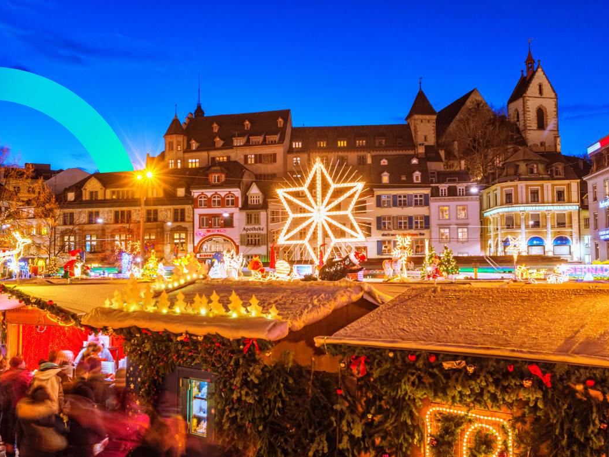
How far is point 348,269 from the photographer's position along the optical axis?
40.2 ft

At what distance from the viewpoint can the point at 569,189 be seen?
4968 centimetres

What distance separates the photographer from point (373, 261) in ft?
148

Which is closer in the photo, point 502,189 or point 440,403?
point 440,403

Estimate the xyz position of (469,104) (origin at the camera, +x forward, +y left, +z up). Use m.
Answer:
(76.72, -23.49, 17.67)

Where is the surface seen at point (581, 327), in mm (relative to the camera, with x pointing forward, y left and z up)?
(5335, -2762, -986)

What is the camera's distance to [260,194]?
53978 millimetres

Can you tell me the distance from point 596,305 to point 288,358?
11.8ft

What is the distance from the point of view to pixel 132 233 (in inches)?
2131

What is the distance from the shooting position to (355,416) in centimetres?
597

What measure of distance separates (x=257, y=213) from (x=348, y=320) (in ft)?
150

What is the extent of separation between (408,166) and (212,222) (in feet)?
65.9

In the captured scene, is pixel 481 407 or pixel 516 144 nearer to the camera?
pixel 481 407

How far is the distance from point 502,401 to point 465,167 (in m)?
64.0

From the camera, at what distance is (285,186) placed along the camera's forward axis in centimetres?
5488

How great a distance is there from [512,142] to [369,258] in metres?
36.5

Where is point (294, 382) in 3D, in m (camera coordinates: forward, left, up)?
(6.49, 0.12, -1.84)

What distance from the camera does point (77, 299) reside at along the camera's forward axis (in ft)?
35.4

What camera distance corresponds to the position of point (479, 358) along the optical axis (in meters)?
5.25

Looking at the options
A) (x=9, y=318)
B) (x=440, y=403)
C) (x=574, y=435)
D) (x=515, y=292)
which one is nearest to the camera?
(x=574, y=435)

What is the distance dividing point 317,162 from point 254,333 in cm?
616

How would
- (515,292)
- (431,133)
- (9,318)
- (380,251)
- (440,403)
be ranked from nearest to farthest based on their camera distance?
(440,403), (515,292), (9,318), (380,251), (431,133)

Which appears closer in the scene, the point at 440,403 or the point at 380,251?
the point at 440,403
